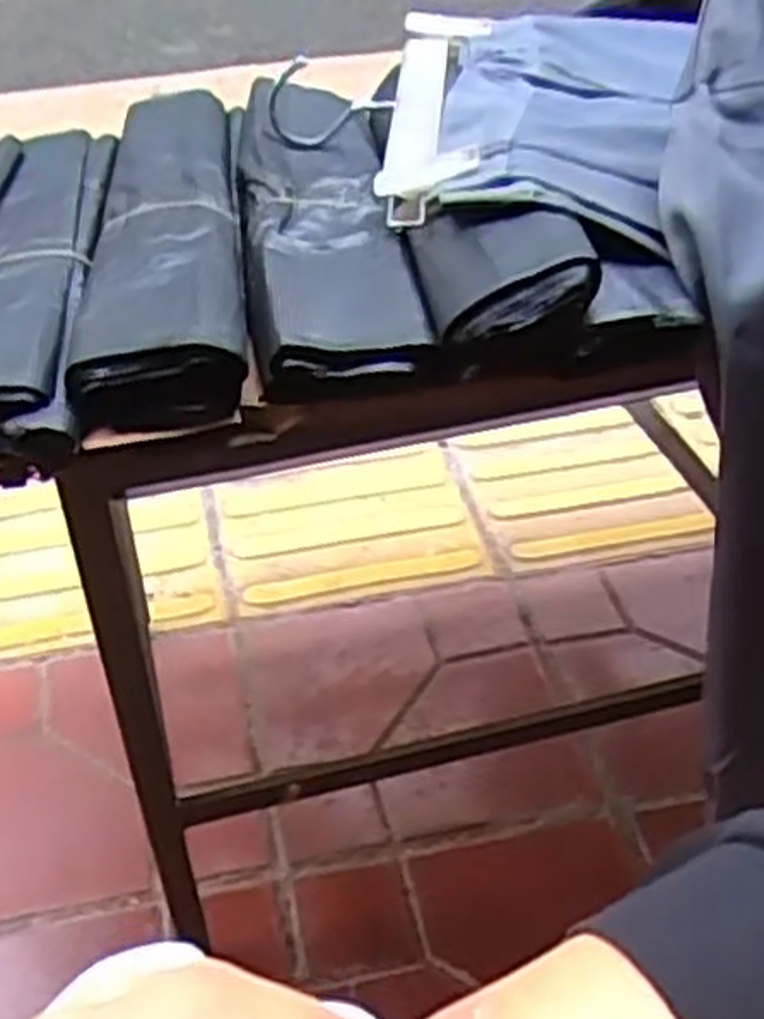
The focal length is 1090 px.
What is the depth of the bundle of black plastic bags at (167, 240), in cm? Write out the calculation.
Opposite edges: (145, 101), (158, 432)
Actual size ≈ 19.6 cm
Size in pixels = sqrt((158 - 145)^2 + (432 - 101)^2) = 331 px
Depth = focal length * actual size / size in pixels = 1090 * 19.6 / 331 = 64.5 cm
